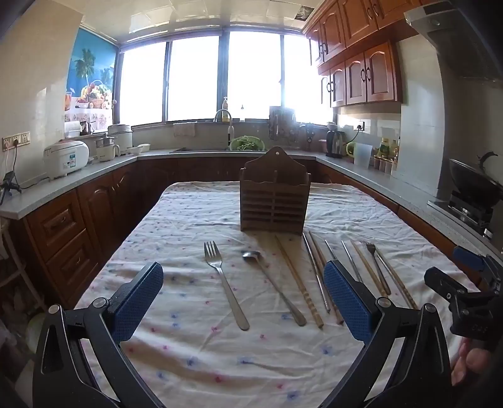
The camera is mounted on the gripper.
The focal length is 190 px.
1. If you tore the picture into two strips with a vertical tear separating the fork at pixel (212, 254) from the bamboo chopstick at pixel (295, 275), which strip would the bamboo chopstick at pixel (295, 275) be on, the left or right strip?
Right.
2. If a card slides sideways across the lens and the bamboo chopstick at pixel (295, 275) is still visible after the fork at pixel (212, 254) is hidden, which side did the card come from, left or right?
Left.
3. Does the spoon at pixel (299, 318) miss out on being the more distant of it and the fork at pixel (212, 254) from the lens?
Yes.
